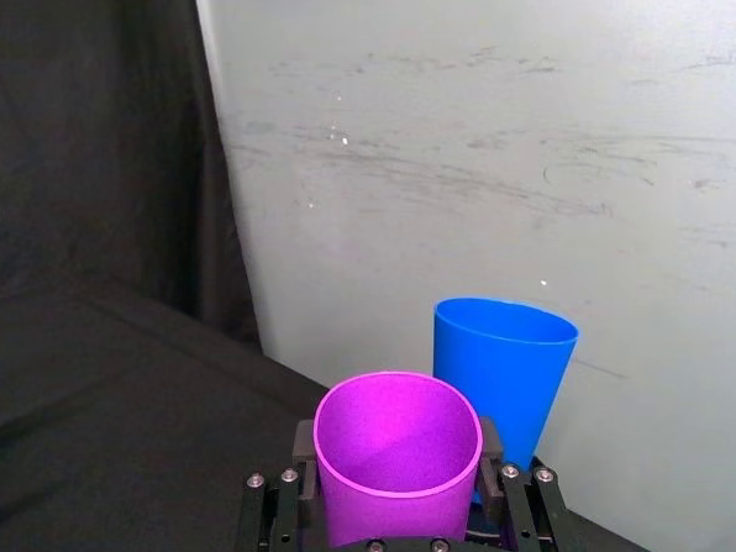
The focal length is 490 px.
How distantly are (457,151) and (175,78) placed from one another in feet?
1.66

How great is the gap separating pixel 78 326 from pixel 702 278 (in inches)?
27.40

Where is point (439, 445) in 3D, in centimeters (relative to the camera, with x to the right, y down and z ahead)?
(2.5, 5.9, 16.9)

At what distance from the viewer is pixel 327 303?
0.88 m

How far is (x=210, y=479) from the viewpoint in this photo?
1.205ft

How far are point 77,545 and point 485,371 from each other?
29.8 centimetres

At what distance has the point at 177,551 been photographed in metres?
0.31

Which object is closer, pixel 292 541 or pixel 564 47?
pixel 292 541

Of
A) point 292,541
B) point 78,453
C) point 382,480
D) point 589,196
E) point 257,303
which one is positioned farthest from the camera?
point 257,303

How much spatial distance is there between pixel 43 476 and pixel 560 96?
0.58 m

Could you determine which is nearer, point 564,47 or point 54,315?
point 564,47

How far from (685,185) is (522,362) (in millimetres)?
356

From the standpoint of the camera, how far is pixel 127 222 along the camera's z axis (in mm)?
791

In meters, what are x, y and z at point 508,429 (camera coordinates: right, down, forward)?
(0.066, 0.072, 0.229)

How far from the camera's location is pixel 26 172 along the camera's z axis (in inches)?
26.59

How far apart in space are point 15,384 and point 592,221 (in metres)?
0.62

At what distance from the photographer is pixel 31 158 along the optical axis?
675 millimetres

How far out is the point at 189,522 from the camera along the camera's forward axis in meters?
0.33

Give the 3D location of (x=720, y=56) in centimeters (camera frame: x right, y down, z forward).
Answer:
(29.5, -18.4, 40.9)

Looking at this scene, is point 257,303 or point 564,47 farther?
point 257,303

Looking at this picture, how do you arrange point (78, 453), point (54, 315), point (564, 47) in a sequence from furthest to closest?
point (54, 315)
point (564, 47)
point (78, 453)

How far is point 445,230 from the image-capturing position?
25.76 inches

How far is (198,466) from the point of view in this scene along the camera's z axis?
381mm
